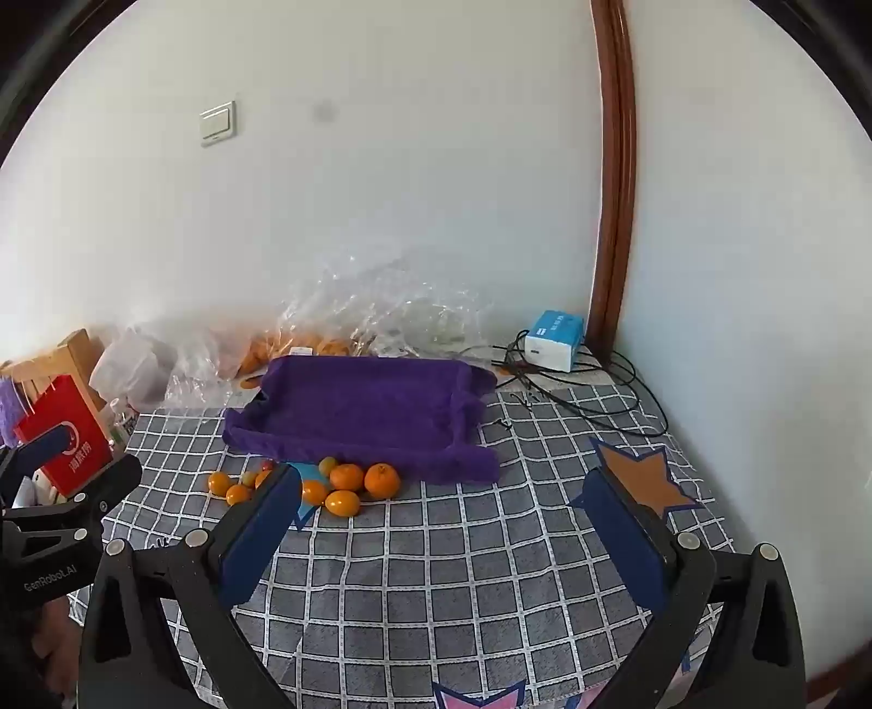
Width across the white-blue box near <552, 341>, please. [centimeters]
My estimate is 9.2 centimeters.

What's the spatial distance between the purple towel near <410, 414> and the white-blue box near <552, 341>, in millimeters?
Roughly 278 millimeters in a straight line.

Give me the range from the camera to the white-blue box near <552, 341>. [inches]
Around 22.4 inches.

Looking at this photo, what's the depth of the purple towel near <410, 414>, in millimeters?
494 millimeters from the camera.

